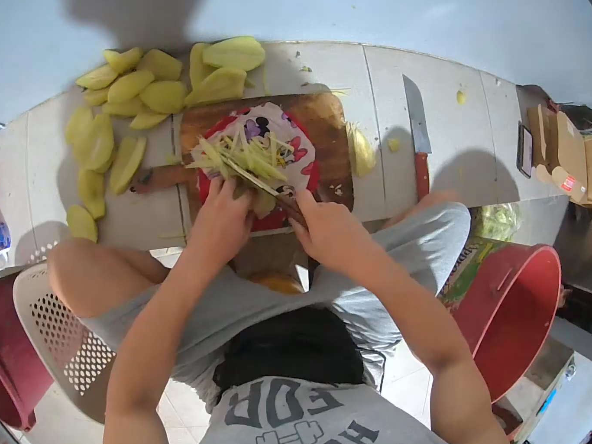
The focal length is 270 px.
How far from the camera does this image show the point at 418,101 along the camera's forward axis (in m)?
0.510

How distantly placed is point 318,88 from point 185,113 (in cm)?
25.3

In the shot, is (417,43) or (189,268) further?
(417,43)

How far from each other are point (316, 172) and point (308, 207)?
0.133m

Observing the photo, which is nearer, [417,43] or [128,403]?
[128,403]

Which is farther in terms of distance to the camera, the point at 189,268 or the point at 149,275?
the point at 149,275

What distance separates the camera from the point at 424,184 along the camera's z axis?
0.524m

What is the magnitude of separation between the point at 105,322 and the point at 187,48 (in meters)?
0.478

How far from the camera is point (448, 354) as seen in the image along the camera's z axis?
0.924 ft

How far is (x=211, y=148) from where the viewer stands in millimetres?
410

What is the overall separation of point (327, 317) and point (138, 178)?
1.357ft

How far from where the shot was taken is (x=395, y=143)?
0.513 metres

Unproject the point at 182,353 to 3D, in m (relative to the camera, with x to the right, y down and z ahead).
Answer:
(-0.180, 0.210, 0.360)

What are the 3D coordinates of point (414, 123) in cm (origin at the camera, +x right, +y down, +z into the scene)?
(26.3, -21.7, 51.3)

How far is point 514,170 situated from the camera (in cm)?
61.6

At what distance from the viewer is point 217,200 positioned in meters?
0.343

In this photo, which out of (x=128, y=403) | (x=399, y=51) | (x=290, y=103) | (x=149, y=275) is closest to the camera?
(x=128, y=403)

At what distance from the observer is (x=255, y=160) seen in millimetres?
424

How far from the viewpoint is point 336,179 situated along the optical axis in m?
0.468

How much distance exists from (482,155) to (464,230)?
1.032 ft

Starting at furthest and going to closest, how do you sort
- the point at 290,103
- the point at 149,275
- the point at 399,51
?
the point at 399,51 > the point at 290,103 > the point at 149,275

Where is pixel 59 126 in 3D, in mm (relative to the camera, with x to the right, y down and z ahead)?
(-478, -203, 354)

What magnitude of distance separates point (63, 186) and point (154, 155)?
21.8 cm
